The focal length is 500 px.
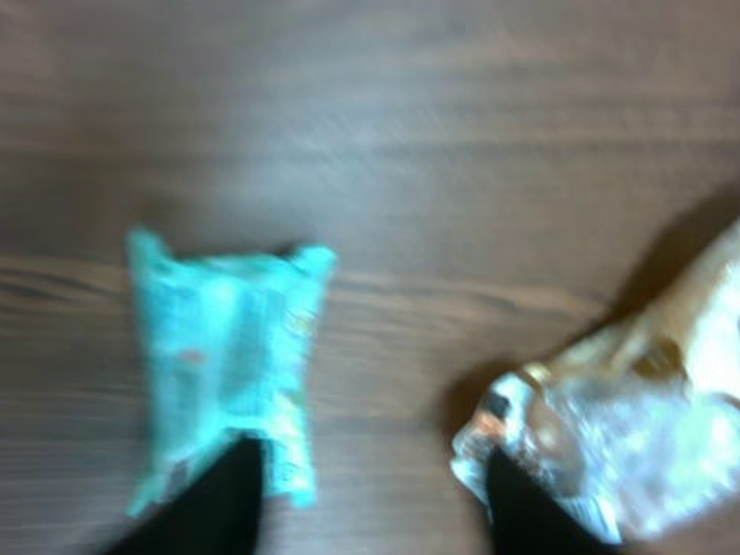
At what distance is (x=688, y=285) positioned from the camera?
10.45 inches

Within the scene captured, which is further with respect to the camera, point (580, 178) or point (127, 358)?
point (580, 178)

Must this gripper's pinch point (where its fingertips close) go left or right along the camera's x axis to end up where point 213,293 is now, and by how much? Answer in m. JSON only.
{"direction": "left", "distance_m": 0.058}

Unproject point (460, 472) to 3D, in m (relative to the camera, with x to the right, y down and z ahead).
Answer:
(0.049, 0.106, 0.272)

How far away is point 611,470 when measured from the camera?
0.26 meters

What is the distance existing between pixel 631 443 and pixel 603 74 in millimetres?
190

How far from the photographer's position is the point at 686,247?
0.29 metres

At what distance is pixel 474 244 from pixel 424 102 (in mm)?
72

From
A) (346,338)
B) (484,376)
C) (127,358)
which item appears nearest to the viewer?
(127,358)

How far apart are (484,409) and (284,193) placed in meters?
0.15

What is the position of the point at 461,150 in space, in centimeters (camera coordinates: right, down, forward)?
(4.4, -6.1, 23.9)

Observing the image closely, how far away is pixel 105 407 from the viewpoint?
0.22 meters

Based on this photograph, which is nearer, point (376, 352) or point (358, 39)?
point (358, 39)

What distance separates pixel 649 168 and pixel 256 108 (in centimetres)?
20.9

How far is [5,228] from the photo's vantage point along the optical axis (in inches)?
7.61

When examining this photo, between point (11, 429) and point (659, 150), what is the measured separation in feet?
1.12

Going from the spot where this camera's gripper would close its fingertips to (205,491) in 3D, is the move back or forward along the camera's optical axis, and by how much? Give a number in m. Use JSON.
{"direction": "back", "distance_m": 0.028}

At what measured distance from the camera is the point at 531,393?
10.04 inches

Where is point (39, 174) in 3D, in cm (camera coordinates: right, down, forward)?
(-12.9, -4.0, 19.3)

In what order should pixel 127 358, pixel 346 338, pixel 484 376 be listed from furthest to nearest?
pixel 484 376 > pixel 346 338 > pixel 127 358

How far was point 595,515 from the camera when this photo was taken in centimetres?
26.6

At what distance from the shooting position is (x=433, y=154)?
23.6 cm

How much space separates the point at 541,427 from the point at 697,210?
156mm

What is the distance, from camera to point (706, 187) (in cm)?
28.4

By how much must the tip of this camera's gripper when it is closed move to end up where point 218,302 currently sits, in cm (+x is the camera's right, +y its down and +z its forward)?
(-5.7, -2.4, 9.5)

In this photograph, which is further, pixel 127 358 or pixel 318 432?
pixel 318 432

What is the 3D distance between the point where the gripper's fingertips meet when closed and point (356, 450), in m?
0.17
